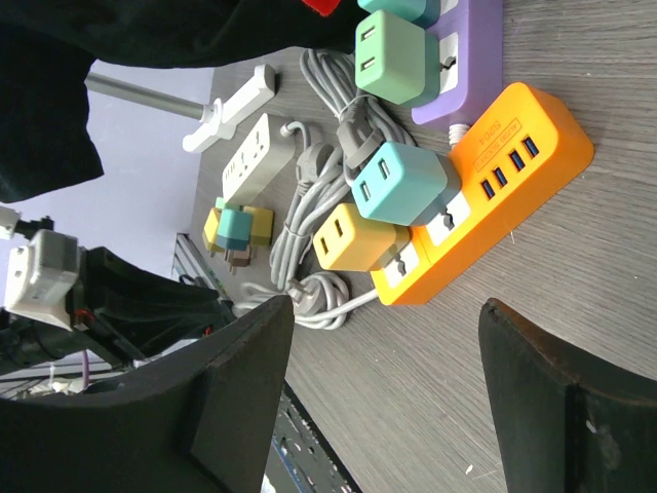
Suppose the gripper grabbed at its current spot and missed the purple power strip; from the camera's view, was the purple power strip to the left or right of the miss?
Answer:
right
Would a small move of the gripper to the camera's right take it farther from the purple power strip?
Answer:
no
